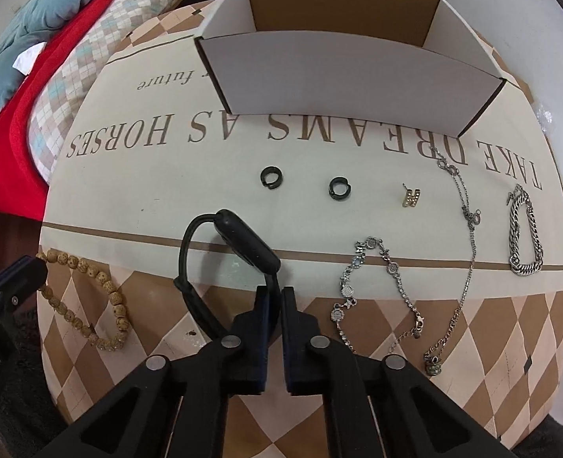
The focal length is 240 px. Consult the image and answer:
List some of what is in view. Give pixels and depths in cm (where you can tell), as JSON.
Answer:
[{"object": "black band", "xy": [237, 240]}, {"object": "tablecloth", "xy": [316, 220], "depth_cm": 13.9}, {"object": "counter", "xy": [197, 200], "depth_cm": 14.8}, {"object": "open box", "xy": [335, 62], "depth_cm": 10.5}, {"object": "pin", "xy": [411, 197], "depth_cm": 13.2}]

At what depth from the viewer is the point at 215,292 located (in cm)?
13.5

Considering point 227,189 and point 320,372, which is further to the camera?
point 227,189

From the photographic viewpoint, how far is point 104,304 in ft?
0.45

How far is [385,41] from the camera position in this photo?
3.25 inches

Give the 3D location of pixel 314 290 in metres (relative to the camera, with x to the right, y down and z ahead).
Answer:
(0.018, 0.034, 0.131)

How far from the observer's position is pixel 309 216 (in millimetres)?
140

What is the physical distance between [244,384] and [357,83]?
0.15 metres

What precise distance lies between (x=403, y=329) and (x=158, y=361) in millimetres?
126

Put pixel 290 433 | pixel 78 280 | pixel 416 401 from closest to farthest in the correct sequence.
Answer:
pixel 416 401 < pixel 290 433 < pixel 78 280

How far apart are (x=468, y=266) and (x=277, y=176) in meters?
0.14

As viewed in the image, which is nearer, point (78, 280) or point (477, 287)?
point (477, 287)

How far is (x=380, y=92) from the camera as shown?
0.399 feet

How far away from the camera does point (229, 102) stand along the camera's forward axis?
0.483 ft

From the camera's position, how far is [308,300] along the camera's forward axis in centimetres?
13.0

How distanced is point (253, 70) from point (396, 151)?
0.341 ft

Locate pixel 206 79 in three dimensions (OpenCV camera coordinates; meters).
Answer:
(-0.064, -0.130, 0.175)

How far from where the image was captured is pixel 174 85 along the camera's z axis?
0.18 metres
